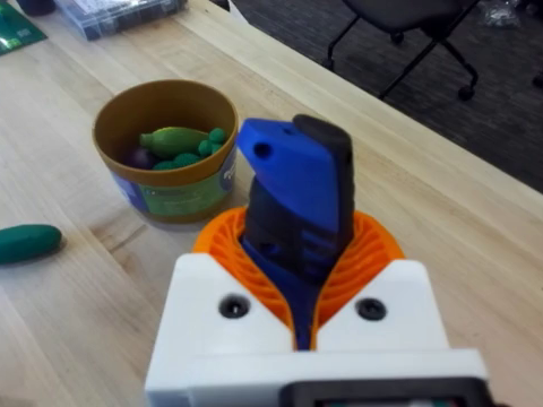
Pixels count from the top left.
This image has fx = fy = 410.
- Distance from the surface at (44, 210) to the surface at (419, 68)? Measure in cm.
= 194.7
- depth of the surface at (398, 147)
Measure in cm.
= 52.9
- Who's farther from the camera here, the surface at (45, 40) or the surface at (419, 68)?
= surface at (419, 68)
